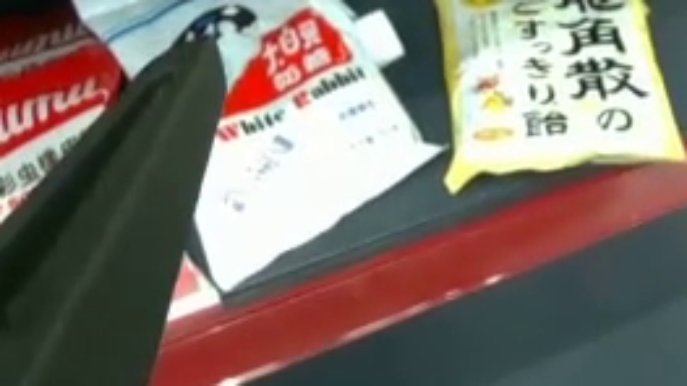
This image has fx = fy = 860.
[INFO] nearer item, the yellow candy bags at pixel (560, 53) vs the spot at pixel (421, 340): the yellow candy bags at pixel (560, 53)
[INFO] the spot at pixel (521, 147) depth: 457 mm
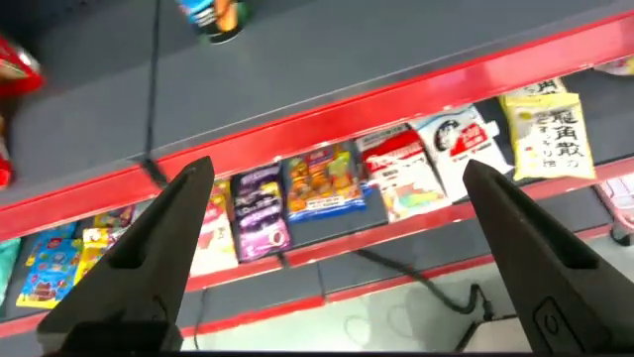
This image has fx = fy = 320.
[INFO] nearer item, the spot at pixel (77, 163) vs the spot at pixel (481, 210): the spot at pixel (481, 210)
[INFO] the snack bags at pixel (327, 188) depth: 680 mm
